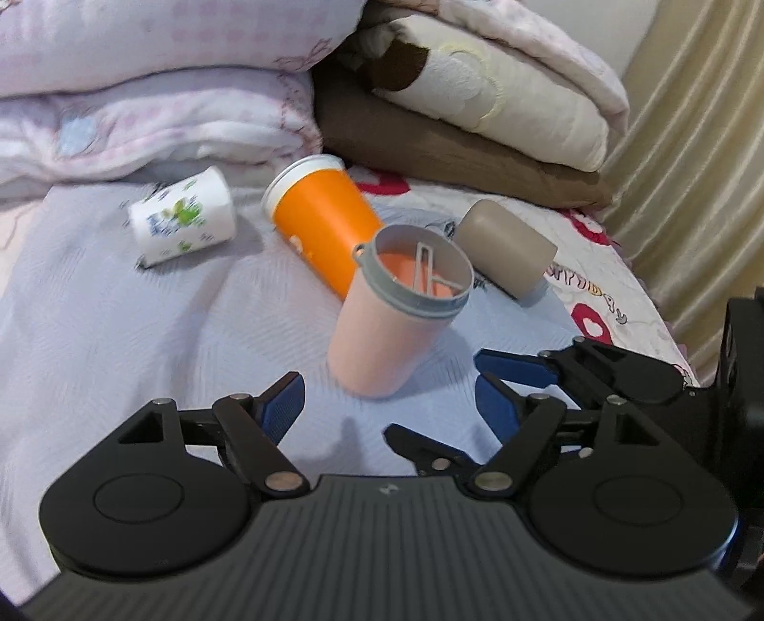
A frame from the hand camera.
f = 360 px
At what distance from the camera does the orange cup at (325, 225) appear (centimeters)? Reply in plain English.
The camera is separated from the orange cup at (325, 225) by 28.6 centimeters.
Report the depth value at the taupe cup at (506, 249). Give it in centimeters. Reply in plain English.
The distance from the camera to the taupe cup at (506, 249) is 37.0 centimeters.
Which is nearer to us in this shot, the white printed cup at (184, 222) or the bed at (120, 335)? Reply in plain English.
Comparing how far the white printed cup at (184, 222) and the bed at (120, 335) are from the camera, the nearer is the bed.
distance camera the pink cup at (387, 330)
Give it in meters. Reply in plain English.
The range from the camera to the pink cup at (387, 330) is 0.194 meters.
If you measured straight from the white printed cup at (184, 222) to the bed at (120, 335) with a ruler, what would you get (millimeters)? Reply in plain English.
distance from the white printed cup at (184, 222) to the bed at (120, 335) is roughly 100 millimeters
